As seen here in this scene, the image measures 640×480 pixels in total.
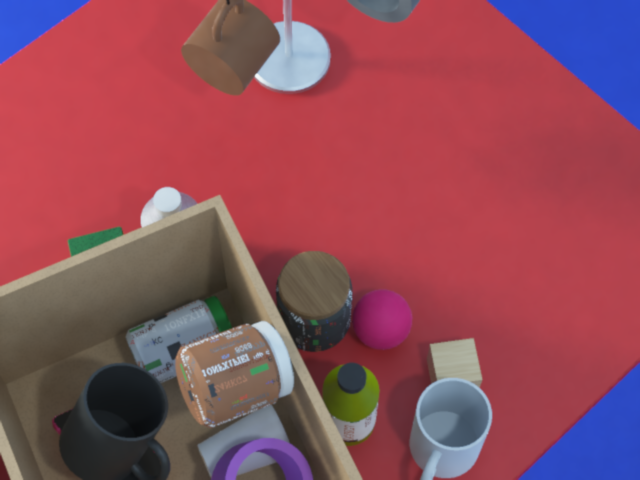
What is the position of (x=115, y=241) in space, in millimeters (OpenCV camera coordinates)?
(-210, 2, 1329)

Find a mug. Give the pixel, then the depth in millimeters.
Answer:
[231, 45], 1430 millimeters

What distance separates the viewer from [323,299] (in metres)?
1.420

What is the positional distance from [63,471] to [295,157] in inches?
18.78

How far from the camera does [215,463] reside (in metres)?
1.397

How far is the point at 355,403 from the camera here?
135.7 centimetres

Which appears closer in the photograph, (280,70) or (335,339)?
(335,339)

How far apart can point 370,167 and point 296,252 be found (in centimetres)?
14.8

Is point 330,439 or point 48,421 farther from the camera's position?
point 48,421

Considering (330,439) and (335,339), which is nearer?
(330,439)

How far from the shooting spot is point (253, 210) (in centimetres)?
159.0

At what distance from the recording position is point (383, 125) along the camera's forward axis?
1642mm

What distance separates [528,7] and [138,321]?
1408 mm

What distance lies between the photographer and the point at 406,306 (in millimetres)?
1477

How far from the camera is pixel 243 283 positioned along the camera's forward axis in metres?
1.381

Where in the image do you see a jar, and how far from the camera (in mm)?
[234,373], 1249 mm

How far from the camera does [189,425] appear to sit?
4.825 ft

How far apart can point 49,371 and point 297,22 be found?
21.87 inches

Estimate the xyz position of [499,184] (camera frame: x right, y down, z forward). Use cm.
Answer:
(22.3, -6.9, 160.6)
